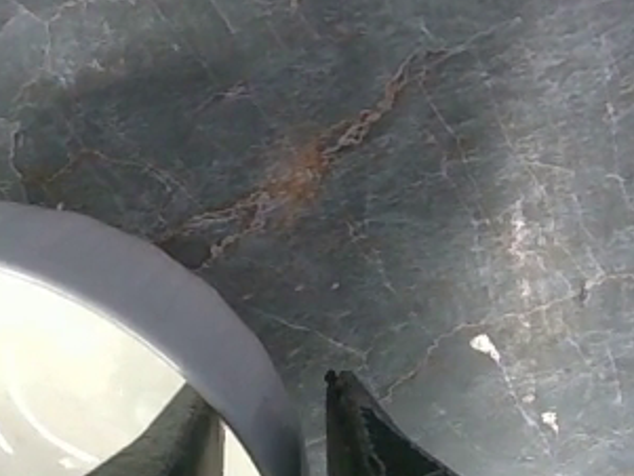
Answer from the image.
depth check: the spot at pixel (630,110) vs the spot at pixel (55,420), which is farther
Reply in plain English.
The spot at pixel (55,420), by depth.
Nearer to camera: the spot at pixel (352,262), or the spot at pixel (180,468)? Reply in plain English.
The spot at pixel (180,468), I think.
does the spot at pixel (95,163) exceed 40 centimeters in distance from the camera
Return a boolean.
False
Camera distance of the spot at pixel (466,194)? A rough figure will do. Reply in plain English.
I'd estimate 17 centimeters.
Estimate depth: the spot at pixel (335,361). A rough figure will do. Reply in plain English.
The camera is 19 centimeters from the spot at pixel (335,361).
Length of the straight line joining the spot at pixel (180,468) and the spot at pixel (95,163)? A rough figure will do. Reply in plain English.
Estimated: 10 centimeters.
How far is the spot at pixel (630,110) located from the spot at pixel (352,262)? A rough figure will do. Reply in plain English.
About 6 centimeters, straight-line.
